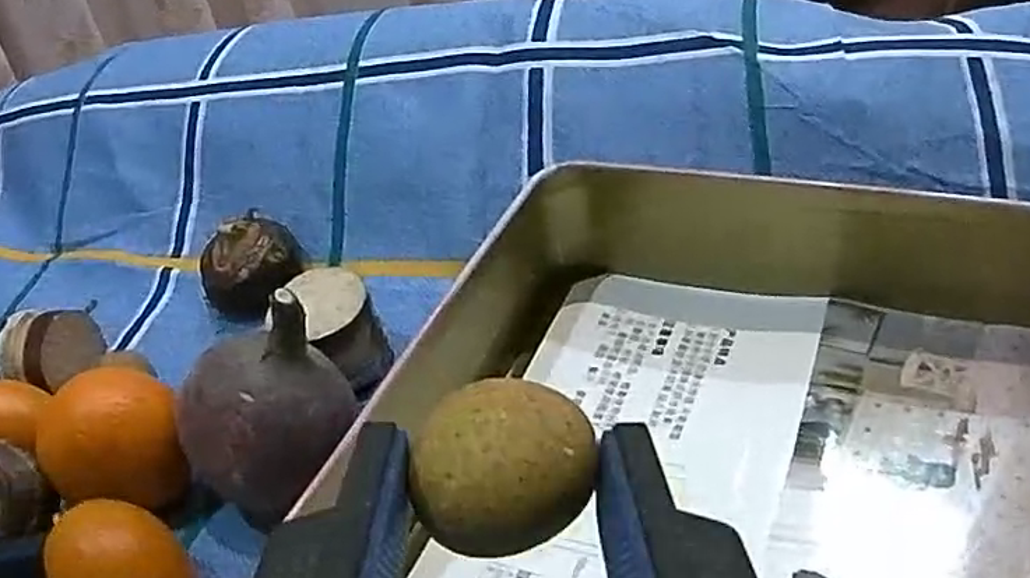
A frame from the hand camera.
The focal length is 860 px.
Looking at the blue checked tablecloth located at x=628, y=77 and the brownish-green round fruit, what sits nearer the lens is the brownish-green round fruit.
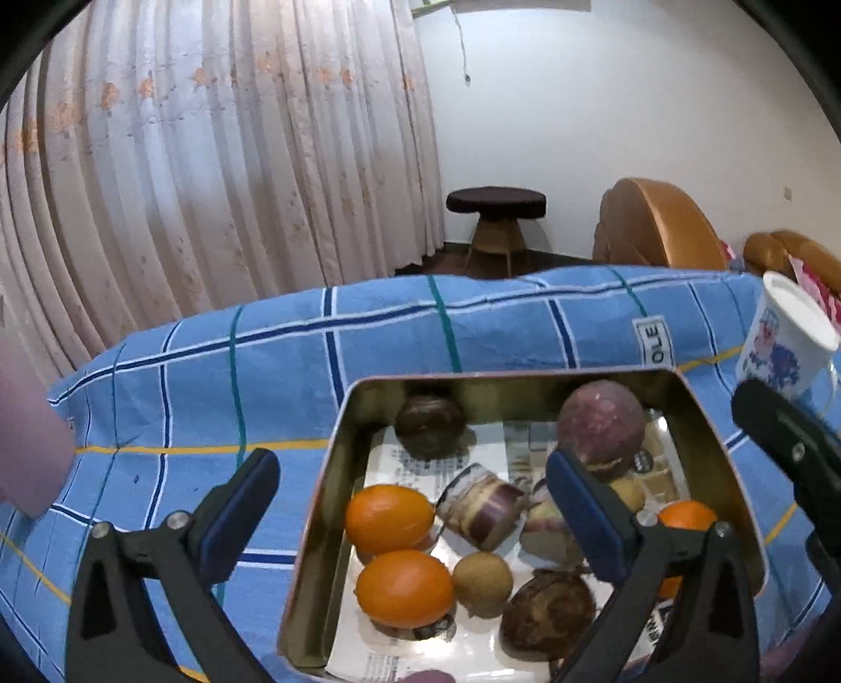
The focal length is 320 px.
Looking at the round purple fruit located at x=601, y=423 and the dark stool, what sits nearer the lens is the round purple fruit.
